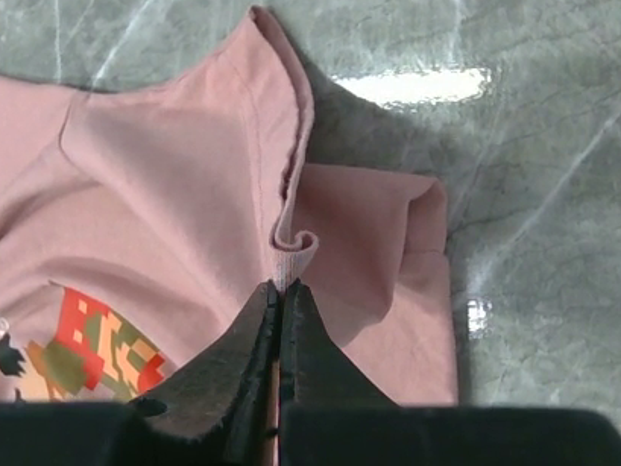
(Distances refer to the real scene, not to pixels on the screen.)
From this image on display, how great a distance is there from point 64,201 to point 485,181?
0.798 ft

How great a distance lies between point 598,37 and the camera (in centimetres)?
17.6

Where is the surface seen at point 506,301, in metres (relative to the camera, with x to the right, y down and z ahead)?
(0.068, 0.024, 0.208)

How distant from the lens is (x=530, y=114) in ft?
0.629

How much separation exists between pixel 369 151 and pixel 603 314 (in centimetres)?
9.8

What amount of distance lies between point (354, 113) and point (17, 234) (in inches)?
9.62

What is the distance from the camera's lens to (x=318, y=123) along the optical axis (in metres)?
0.237

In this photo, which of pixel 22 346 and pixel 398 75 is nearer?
pixel 398 75

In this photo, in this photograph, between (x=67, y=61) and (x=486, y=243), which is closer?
(x=486, y=243)

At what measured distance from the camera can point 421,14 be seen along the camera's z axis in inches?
8.07

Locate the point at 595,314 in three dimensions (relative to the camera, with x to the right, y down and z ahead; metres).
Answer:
(0.092, 0.026, 0.193)

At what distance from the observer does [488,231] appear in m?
0.207

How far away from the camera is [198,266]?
257mm

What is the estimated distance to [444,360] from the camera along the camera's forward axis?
0.715ft

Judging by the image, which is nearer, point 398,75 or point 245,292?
point 398,75

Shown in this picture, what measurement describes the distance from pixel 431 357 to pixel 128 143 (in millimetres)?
169

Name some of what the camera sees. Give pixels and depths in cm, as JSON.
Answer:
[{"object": "t-shirt", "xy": [158, 181], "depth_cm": 27.0}]

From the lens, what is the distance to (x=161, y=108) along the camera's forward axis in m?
0.274
